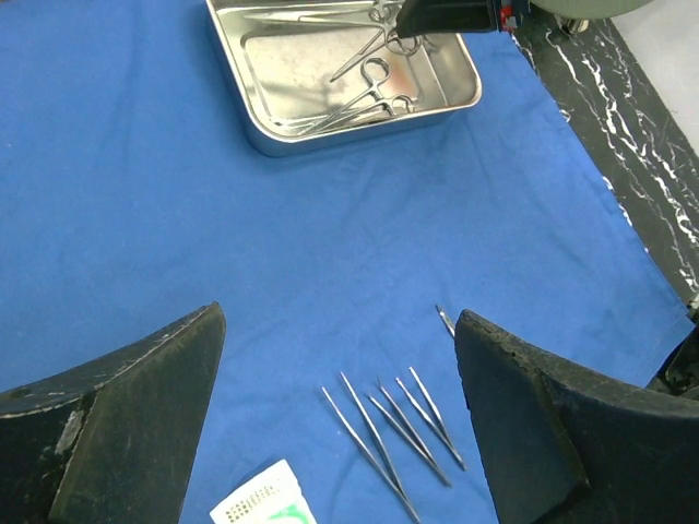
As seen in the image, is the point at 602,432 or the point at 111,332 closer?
the point at 602,432

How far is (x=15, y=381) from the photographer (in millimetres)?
262

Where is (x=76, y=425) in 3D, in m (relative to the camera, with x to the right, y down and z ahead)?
(-0.043, 0.026, 0.069)

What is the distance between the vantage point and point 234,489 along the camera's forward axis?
0.295m

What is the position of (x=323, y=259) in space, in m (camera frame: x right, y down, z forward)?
(-0.015, -0.005, 0.359)

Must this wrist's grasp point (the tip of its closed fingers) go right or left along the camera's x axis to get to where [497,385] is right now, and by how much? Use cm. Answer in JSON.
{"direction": "right", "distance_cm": 4.0}

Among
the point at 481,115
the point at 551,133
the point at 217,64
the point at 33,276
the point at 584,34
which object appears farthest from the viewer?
the point at 584,34

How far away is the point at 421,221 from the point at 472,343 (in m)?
0.288

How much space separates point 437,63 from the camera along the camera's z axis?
0.456 m

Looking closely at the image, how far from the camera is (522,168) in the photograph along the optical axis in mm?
470

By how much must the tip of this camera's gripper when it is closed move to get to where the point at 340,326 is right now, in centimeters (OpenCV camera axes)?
(0.1, 3.2, 20.3)

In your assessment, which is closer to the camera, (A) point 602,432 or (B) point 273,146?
(A) point 602,432

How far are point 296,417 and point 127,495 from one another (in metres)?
0.248

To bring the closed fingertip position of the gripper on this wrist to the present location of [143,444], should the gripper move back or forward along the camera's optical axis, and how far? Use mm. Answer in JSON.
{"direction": "back", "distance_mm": 58}

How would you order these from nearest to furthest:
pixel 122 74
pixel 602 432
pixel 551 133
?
pixel 602 432, pixel 122 74, pixel 551 133

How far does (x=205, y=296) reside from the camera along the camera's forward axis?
31.7 centimetres

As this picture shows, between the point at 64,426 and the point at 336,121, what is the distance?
36.5 centimetres

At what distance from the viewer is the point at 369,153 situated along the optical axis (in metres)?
0.400

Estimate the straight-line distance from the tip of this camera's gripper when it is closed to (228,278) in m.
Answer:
0.196

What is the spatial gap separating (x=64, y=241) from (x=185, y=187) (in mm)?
90

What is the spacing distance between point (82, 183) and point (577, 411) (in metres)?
0.330

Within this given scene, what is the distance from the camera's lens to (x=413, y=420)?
0.358m

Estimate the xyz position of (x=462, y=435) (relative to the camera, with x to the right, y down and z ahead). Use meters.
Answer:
(0.106, 0.149, 0.374)

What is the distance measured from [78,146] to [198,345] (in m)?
0.257

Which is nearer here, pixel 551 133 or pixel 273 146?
pixel 273 146

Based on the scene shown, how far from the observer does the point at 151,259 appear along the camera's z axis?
30.8 cm

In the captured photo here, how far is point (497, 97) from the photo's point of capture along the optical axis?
1.573 feet
